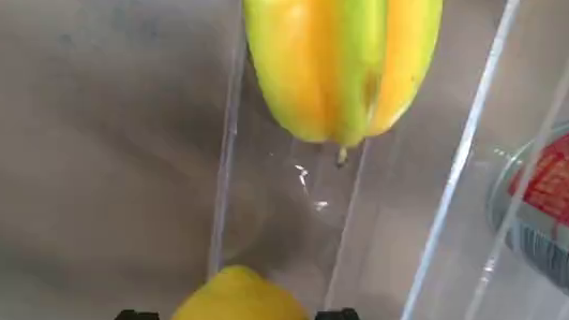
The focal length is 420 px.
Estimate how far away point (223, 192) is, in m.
0.21
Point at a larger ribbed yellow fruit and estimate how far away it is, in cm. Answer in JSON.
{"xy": [343, 26], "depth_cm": 12.9}
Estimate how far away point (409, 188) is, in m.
0.23
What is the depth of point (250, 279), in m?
0.15
